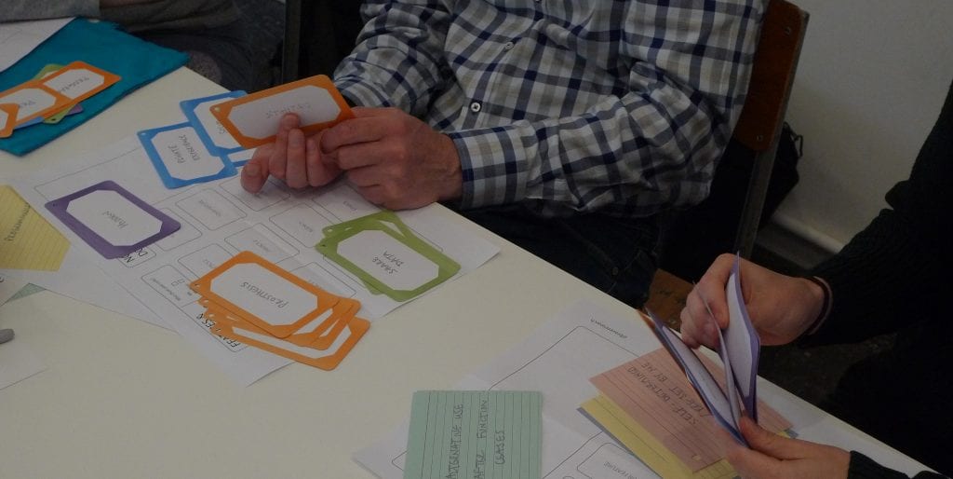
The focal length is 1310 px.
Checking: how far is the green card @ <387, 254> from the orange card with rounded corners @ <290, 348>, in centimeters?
about 12.8 cm
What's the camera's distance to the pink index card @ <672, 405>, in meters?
about 0.911 m
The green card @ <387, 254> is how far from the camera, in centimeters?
about 102.4 cm
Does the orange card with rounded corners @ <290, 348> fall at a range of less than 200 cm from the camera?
yep
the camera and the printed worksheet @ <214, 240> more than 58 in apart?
nope
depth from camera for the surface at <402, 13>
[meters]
about 1.323 m
